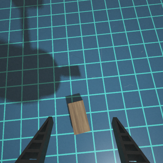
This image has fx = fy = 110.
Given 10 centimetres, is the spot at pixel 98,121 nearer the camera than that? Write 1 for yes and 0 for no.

0

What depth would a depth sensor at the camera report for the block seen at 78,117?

20.4 centimetres

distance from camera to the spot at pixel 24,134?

21.4 centimetres

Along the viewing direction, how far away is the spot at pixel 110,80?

23.8 centimetres

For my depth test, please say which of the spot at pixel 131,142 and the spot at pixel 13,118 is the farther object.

The spot at pixel 13,118

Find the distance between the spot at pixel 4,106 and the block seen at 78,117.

16.0 centimetres

